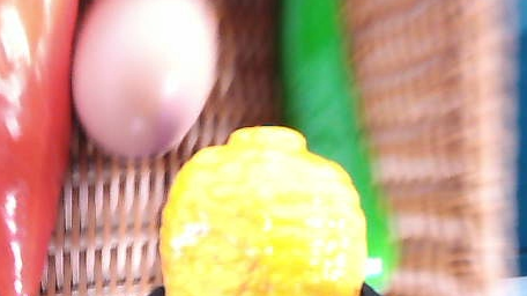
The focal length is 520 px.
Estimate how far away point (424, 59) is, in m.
0.18
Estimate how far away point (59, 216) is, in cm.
18.1
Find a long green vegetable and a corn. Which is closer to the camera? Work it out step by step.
Long green vegetable: pixel (329, 91), depth ≈ 18.2 cm
Corn: pixel (259, 287), depth ≈ 9.4 cm
Comparison: 9.4 < 18.2
Closer to the camera: corn
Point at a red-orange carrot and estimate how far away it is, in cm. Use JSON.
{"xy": [13, 69], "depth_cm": 14.7}
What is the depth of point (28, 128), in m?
0.15
